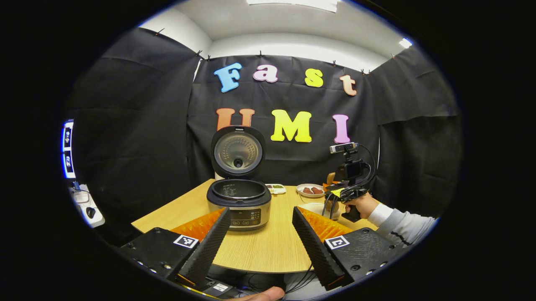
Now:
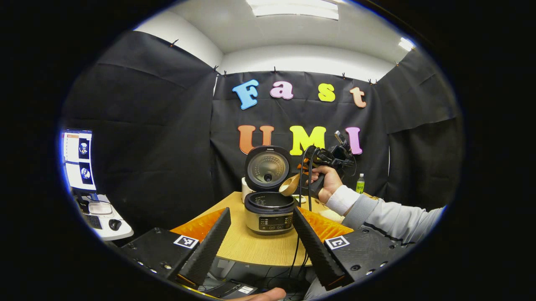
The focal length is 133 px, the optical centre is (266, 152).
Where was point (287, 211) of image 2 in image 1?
[257, 204]
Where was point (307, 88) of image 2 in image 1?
[294, 73]
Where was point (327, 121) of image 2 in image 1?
[313, 106]
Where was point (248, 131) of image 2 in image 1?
[227, 114]
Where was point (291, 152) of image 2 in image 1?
[272, 137]
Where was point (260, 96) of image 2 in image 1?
[242, 79]
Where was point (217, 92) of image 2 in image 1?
[198, 75]
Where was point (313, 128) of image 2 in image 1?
[298, 112]
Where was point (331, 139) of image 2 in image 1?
[317, 126]
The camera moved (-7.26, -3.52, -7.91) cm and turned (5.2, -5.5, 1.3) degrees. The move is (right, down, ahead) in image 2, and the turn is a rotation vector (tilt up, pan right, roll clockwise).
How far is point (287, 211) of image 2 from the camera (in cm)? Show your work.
Same point in image 1: (257, 204)
Lens distortion: too large to triangulate
Depth by eye ~ 42.0 cm
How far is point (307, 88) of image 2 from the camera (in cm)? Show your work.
Same point in image 1: (294, 73)
Lens distortion: too large to triangulate
Depth by eye ~ 114.7 cm
